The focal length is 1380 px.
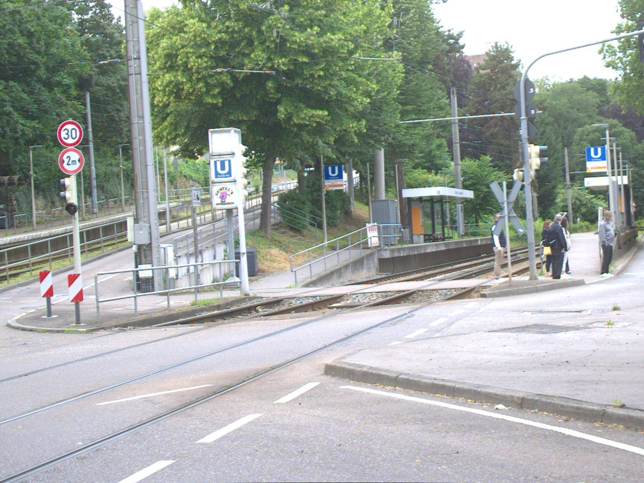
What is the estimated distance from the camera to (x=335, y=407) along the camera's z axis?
11801 millimetres

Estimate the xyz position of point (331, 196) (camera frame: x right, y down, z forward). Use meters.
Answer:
(0.44, -2.11, 64.29)

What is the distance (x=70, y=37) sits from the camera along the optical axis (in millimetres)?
74241

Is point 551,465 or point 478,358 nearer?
point 551,465

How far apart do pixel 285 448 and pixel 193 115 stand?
129ft

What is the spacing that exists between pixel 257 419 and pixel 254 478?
9.08 ft

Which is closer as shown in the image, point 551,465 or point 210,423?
point 551,465

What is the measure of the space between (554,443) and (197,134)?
39288 millimetres

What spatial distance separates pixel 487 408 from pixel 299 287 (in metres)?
28.9

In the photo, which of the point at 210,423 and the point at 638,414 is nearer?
the point at 638,414

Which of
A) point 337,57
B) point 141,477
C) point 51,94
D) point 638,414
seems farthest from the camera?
point 51,94

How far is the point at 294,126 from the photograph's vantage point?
48.7 m

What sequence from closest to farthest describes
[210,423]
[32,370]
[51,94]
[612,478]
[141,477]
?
[612,478]
[141,477]
[210,423]
[32,370]
[51,94]

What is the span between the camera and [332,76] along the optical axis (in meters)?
47.6

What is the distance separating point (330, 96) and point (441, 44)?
2754 centimetres

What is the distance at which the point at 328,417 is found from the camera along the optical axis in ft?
36.7

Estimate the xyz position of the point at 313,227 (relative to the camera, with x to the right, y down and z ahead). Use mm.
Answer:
(-367, -565, 57229)

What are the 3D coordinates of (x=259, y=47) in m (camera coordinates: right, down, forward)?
(-2.15, -6.56, 47.00)

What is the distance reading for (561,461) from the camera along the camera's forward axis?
878cm

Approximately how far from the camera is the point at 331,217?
64.2m

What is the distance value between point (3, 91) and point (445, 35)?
23473 mm

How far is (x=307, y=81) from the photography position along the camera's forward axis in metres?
47.0

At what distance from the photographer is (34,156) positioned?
76.1 m
